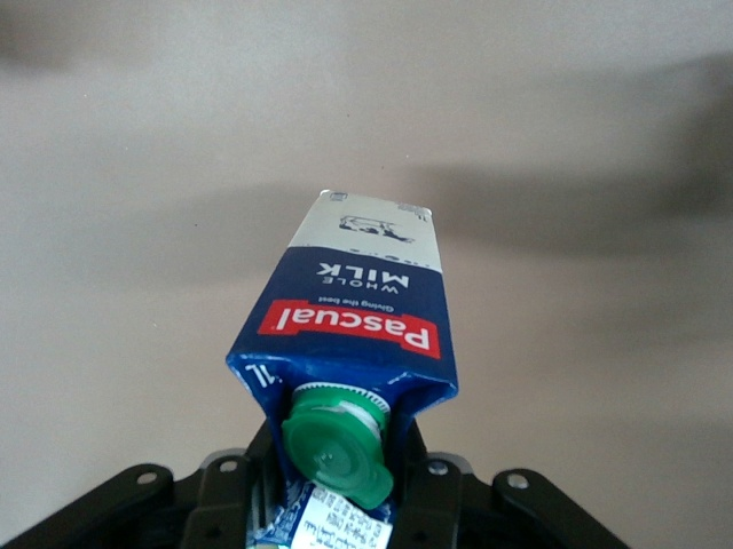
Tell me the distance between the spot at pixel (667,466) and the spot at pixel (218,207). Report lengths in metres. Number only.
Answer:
0.624
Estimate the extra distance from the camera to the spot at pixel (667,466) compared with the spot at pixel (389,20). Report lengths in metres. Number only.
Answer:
0.169
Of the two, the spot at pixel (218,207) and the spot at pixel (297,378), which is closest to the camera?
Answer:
spot at pixel (297,378)
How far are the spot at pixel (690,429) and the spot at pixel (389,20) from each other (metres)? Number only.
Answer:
0.563
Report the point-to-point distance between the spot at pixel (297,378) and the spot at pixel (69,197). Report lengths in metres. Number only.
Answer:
0.502
